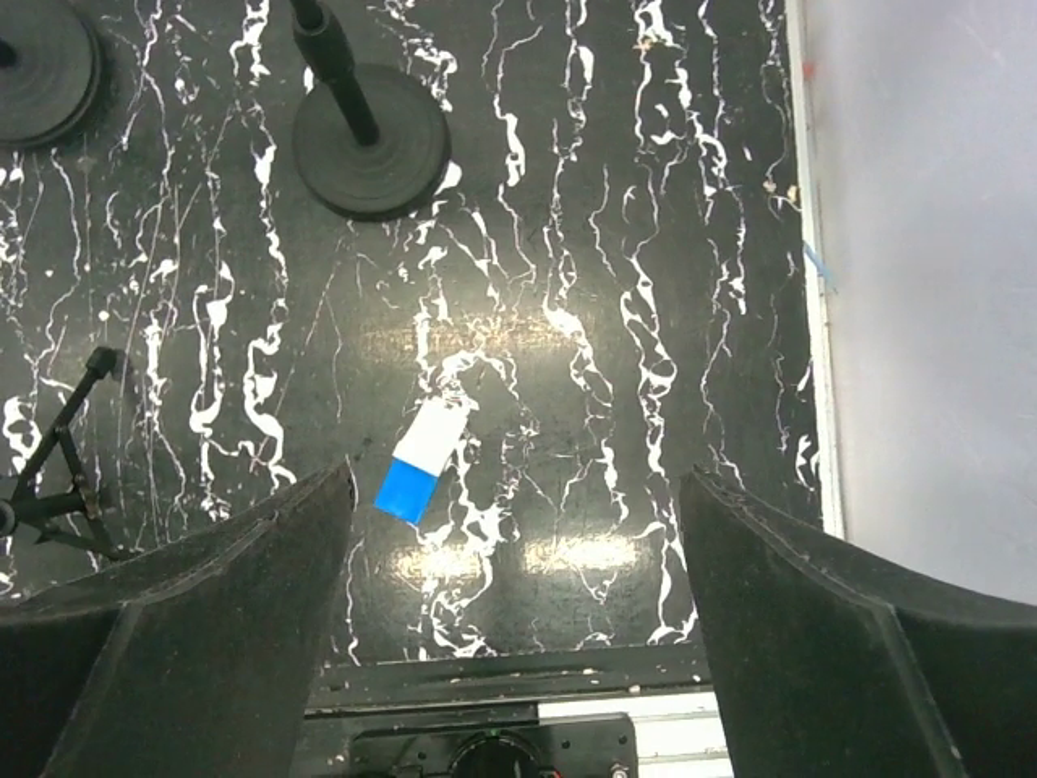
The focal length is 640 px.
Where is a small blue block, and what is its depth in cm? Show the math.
Position in the image: (409, 487)
Opposite edges: (394, 514), (417, 469)
Size in the image = √((417 - 394)² + (514 - 469)²) = 51 px
Physical size ≈ 3.3 cm
Depth = focal length × physical size / size in the image = 640 × 3.3 / 51 = 41.4 cm
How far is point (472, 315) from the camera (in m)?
0.45
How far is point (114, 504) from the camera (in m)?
0.44
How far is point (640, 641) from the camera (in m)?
0.45
